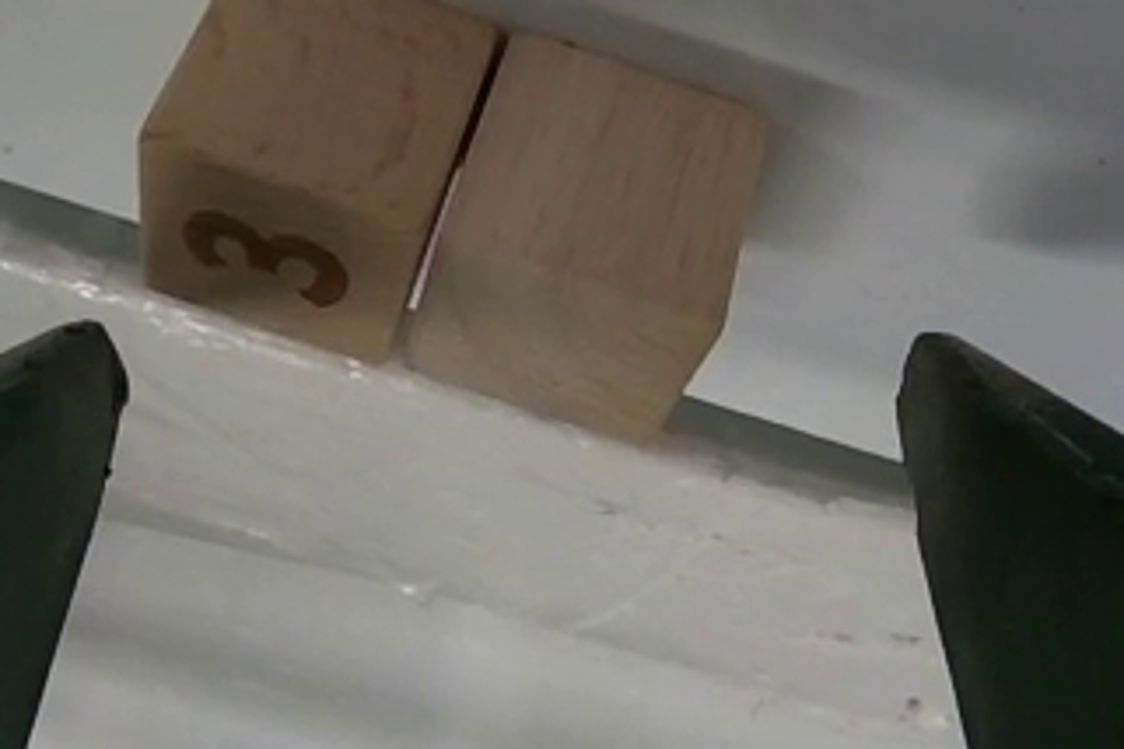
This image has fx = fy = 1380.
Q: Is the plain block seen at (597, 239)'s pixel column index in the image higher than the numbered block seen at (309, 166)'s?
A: yes
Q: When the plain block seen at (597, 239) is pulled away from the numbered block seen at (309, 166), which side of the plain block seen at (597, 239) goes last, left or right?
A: left
